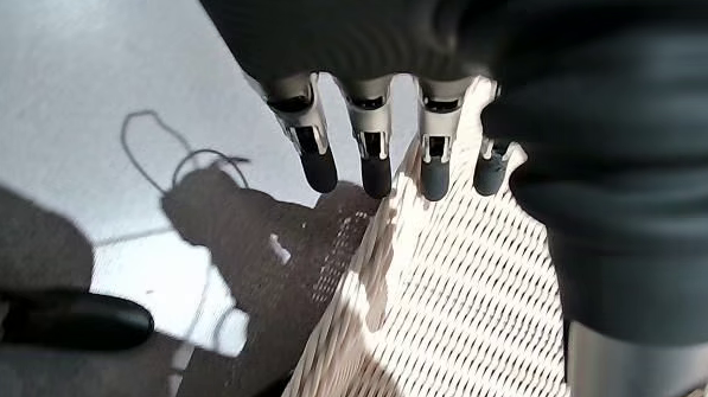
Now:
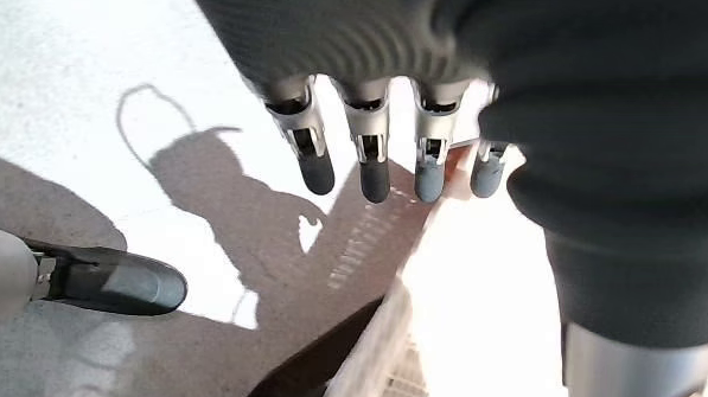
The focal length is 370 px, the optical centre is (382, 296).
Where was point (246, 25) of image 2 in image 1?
on the gripper
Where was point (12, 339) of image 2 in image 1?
out of view
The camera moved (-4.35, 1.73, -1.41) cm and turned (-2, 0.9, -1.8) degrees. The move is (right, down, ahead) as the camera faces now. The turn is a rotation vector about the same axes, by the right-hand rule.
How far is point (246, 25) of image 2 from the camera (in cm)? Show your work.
Same point in image 1: it moves with the camera, so can't triangulate
Depth by eye ≈ 6.9 cm
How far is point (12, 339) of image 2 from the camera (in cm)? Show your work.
Same point in image 1: out of view, so can't triangulate
Depth by eye ≈ 40.0 cm
